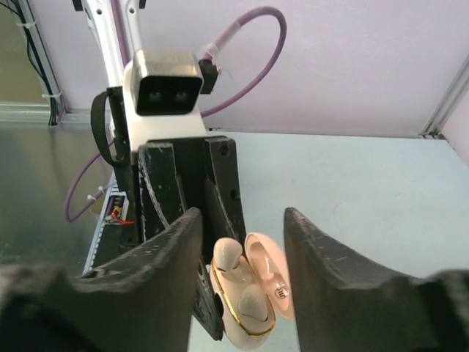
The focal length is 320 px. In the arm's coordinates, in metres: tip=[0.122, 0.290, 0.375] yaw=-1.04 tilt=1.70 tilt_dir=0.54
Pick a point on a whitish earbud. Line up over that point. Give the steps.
Whitish earbud: pixel (228, 248)
Spot straight below the gripper: (235, 251)
Offset right in the picture ≈ -0.004 m
Offset up in the picture ≈ 0.000 m
Picture right, in the arm's axes = (cos(yaw), sin(yaw)) = (cos(-1.04), sin(-1.04)) = (0.506, -0.862)
Picture up, in the arm's axes = (-sin(yaw), cos(yaw)) = (0.862, 0.506)
Move = offset right × picture right + offset up × picture up = -0.004 × (0.506, -0.862) + 0.000 × (0.862, 0.506) = (-0.002, 0.003) m
Goal = tip + move = (0.122, 0.290) + (-0.002, 0.003) = (0.120, 0.293) m
Length of the move = √((-0.002)² + 0.003²) = 0.004 m
Lined up already (within 0.02 m)? 0.004 < 0.02, so yes
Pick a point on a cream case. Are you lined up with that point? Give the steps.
Cream case: pixel (250, 279)
Spot straight below the gripper: (235, 251)
Offset right in the picture ≈ 0.009 m
Offset up in the picture ≈ -0.010 m
Picture right, in the arm's axes = (cos(yaw), sin(yaw)) = (cos(-1.04), sin(-1.04)) = (0.506, -0.862)
Picture up, in the arm's axes = (-sin(yaw), cos(yaw)) = (0.862, 0.506)
Move = offset right × picture right + offset up × picture up = 0.009 × (0.506, -0.862) + (-0.010) × (0.862, 0.506) = (-0.004, -0.013) m
Goal = tip + move = (0.122, 0.290) + (-0.004, -0.013) = (0.118, 0.277) m
Length of the move = √((-0.004)² + (-0.013)²) = 0.014 m
Lined up (within 0.02 m)? 0.014 < 0.02, so yes
